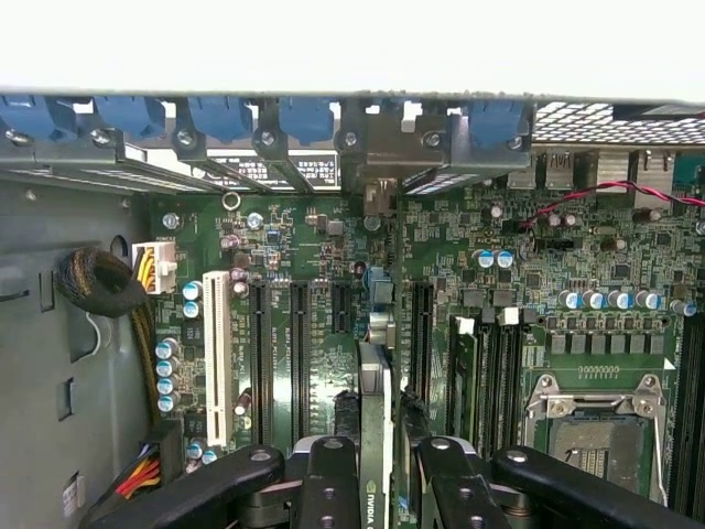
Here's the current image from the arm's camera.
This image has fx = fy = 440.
Q1. Please compare the gpu @ [376, 409] and the motherboard @ [320, 243] and say which is nearer to the camera.
A1. the gpu

Q2. Please compare the spot at pixel [245, 483] and the spot at pixel [170, 72] and say which is nearer to the camera.
A2. the spot at pixel [170, 72]

Q3. Please compare the spot at pixel [53, 359] and the spot at pixel [192, 366] and say which is nearer to the camera.
A3. the spot at pixel [53, 359]

Q4. Please compare the spot at pixel [299, 293] and the spot at pixel [243, 72] and say which is nearer to the camera.
A4. the spot at pixel [243, 72]

Q5. distance from camera to the spot at pixel [71, 192]? (Unit: cm)
A5. 16.2 centimetres

Q6. Between the gpu @ [376, 409] and the motherboard @ [320, 243], how far is it? (Unit: cm)
A6. 10.0 centimetres

Q7. I'm wondering how far the spot at pixel [192, 366] is from the spot at pixel [299, 293]. (Unit: cm)
A7. 6.7 centimetres

